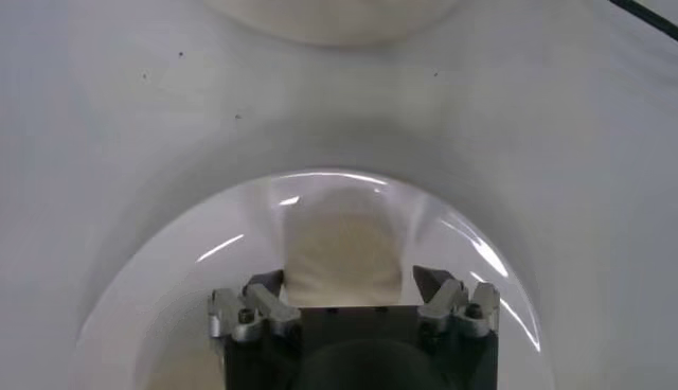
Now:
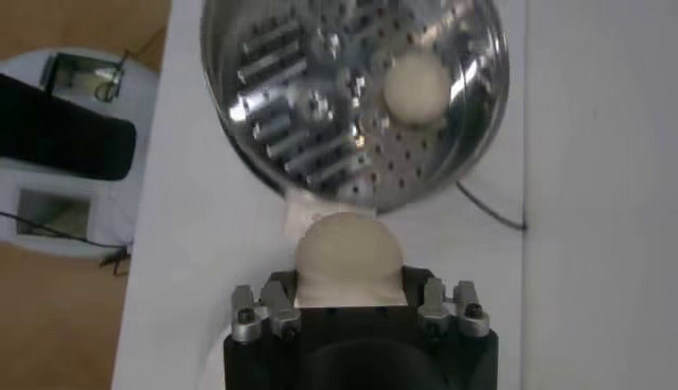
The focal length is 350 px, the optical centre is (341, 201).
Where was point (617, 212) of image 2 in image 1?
out of view
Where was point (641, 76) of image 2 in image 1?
out of view
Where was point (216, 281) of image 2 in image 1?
[107, 187]
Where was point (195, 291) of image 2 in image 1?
[65, 209]
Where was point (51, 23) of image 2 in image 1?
out of view
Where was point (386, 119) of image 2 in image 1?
out of view
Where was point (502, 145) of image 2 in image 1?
out of view
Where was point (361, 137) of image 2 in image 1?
out of view
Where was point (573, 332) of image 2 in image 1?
out of view
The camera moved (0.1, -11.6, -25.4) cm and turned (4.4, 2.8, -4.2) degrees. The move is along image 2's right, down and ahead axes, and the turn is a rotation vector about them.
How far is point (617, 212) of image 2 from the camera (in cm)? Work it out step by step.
In image 1: out of view, so can't triangulate
Depth ≈ 43.6 cm
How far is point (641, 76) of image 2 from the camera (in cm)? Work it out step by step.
In image 1: out of view, so can't triangulate
Depth ≈ 43.1 cm
